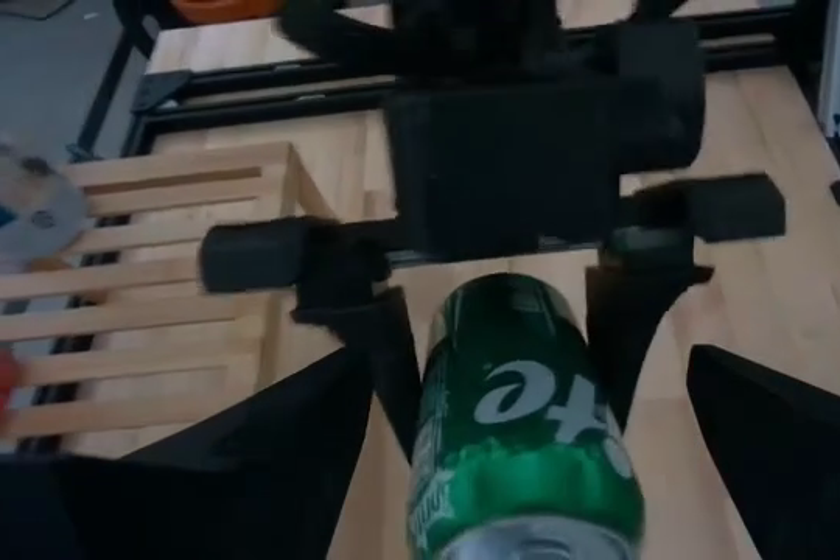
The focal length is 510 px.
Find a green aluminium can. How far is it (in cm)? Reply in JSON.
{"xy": [528, 495], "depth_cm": 11.2}
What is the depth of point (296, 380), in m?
0.084
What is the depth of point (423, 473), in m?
0.127
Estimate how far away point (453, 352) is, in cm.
16.3
